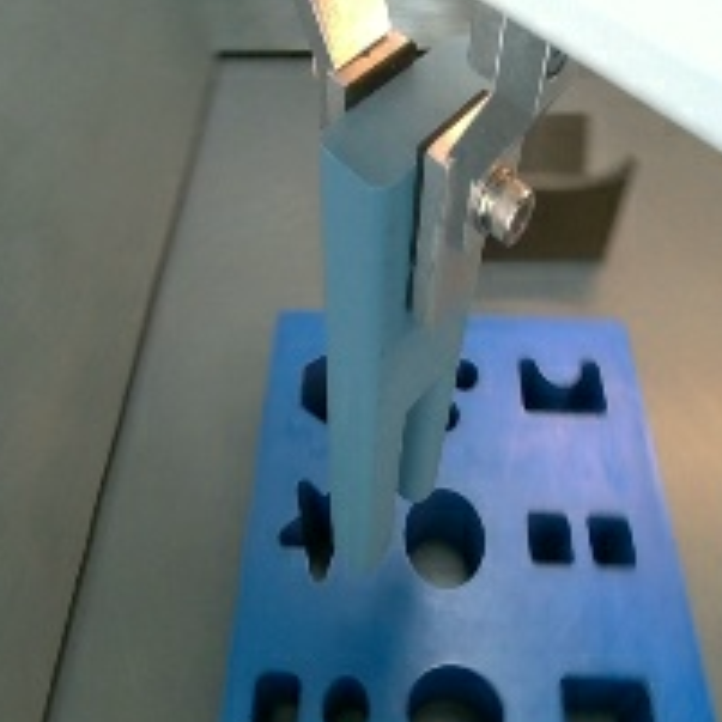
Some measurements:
Taking 1 m as the threshold, is the spot at pixel [88, 52] beyond it from the camera?
Answer:
No.
Distance of the spot at pixel [429, 486] from the lens?
Answer:
0.252 m.
Less than 0.26 m from the camera: is that where the spot at pixel [242, 515] is?
Answer:
No.
distance camera the spot at pixel [371, 630]
Answer:
0.277 m.
